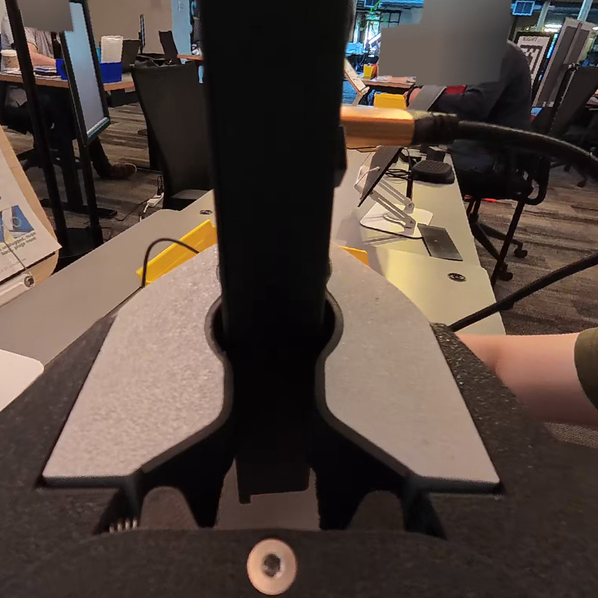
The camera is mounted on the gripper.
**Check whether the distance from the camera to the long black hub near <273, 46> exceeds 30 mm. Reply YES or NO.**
YES

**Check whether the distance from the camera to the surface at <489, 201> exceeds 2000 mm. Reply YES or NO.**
YES

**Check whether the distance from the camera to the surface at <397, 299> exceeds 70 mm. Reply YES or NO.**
YES

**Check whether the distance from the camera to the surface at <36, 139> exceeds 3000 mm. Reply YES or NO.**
NO

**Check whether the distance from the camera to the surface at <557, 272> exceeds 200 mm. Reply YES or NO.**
YES

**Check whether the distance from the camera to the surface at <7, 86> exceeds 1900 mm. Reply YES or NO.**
YES

